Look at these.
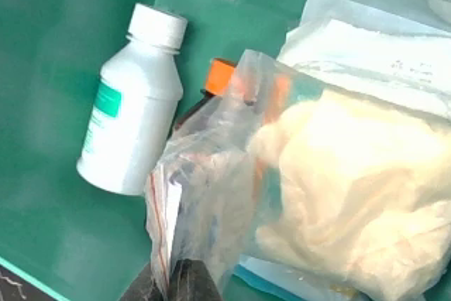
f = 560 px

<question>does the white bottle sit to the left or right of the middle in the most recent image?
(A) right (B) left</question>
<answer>B</answer>
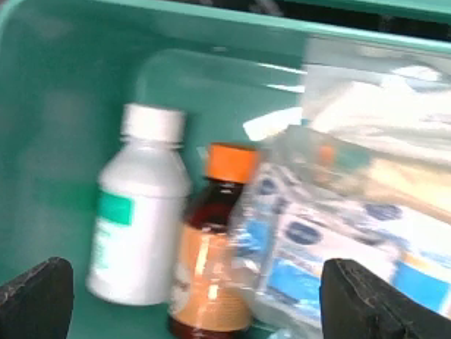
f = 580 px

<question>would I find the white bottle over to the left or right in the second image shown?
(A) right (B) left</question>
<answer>B</answer>
